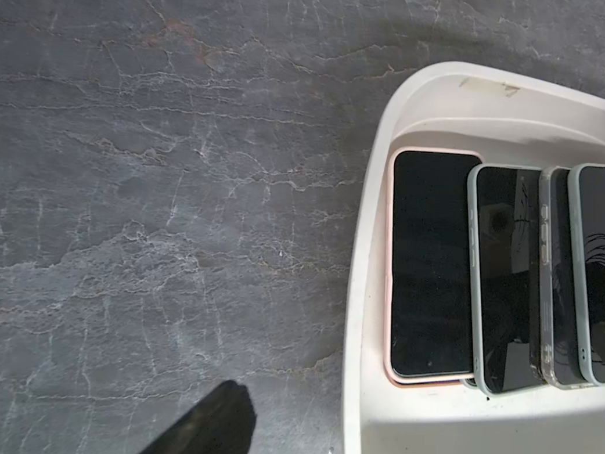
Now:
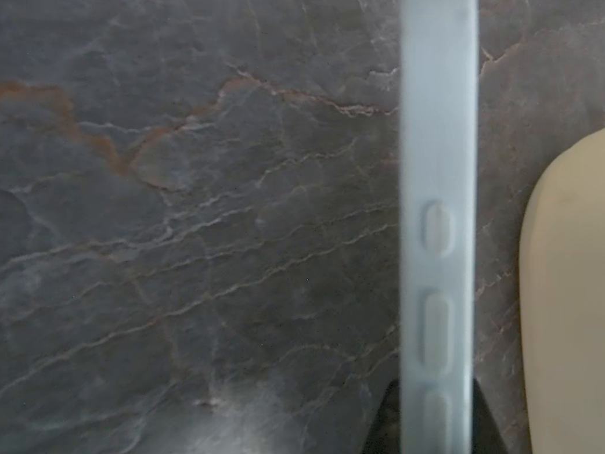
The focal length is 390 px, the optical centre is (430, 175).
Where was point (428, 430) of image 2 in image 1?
moved
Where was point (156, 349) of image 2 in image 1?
[188, 121]
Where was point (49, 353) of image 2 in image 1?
[156, 105]
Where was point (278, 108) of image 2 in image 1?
[266, 56]
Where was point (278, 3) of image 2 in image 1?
[280, 19]
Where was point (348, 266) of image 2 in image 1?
[276, 130]
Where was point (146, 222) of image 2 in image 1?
[201, 77]
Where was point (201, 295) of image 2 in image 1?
[211, 111]
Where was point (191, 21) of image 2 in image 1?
[242, 17]
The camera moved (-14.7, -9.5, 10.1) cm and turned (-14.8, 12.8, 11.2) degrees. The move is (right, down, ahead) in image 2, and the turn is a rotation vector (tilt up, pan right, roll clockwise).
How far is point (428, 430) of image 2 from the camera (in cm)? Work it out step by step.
In image 1: it moved, so can't triangulate
Depth by eye ~ 5.7 cm
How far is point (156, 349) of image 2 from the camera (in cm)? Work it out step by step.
In image 1: (188, 121)
Lens distortion: small, but non-square pixels can throw off triangulation
Depth by eye ~ 9.7 cm
